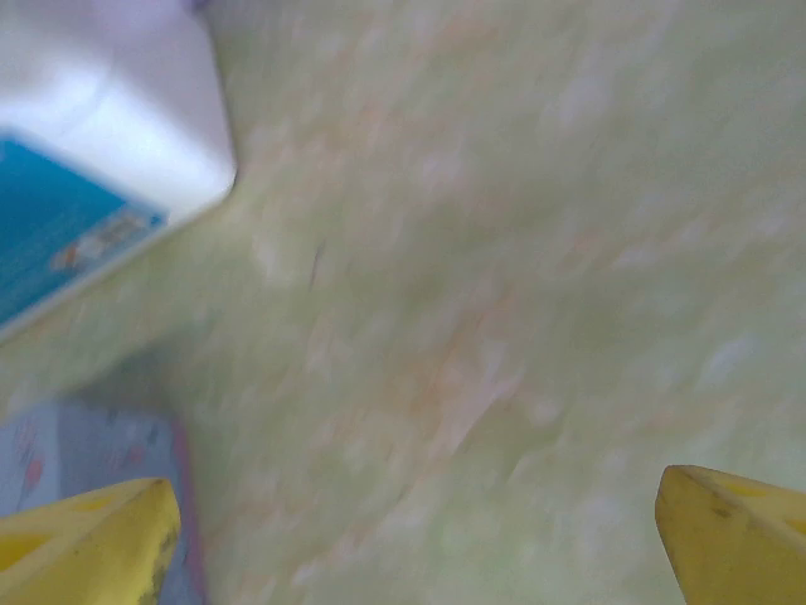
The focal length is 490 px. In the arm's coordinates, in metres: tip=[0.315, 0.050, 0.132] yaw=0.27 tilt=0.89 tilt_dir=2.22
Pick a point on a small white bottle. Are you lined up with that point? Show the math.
Small white bottle: at (116, 148)
Spot straight below the gripper: (541, 492)
Error right in the picture: about -0.188 m
Error up in the picture: about 0.176 m
Picture right, in the arm's axes = (cos(yaw), sin(yaw)) = (cos(0.27), sin(0.27)) = (0.964, 0.267)
Picture up, in the arm's axes = (-sin(yaw), cos(yaw)) = (-0.267, 0.964)
Move = error right * picture right + error up * picture up = -0.188 * (0.964, 0.267) + 0.176 * (-0.267, 0.964) = (-0.228, 0.119) m
Goal = tip + move = (0.315, 0.050) + (-0.228, 0.119) = (0.087, 0.169) m
Length of the move = sqrt((-0.228)^2 + 0.119^2) = 0.257 m
Lined up (within 0.02 m)? 0.257 >= 0.02, so no
